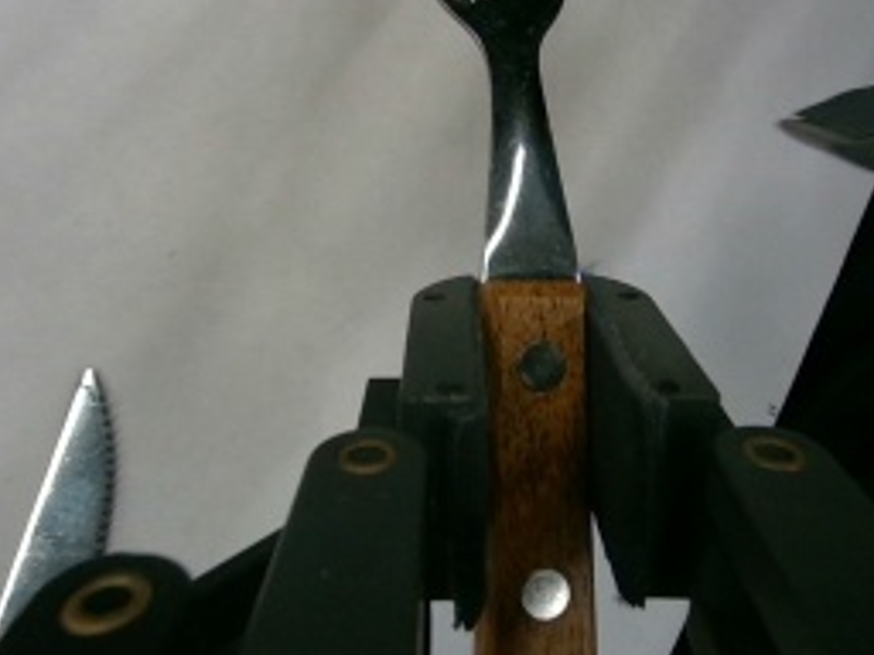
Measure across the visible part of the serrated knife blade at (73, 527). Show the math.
Real size ≈ 1.5 cm
Edges: (31, 512), (105, 539)
Apparent size = √((105 − 31)² + (539 − 512)²) = 79 px
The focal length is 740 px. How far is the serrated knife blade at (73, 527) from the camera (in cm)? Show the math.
Depth = focal length × real size / apparent size = 740 × 1.5 / 79 = 14.1 cm
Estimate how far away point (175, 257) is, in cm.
16.5
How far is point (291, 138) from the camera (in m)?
0.178
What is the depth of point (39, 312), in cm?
15.5
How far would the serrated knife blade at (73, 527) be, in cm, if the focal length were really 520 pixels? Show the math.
Depth = focal length × real size / apparent size = 520 × 1.5 / 79 = 9.9 cm
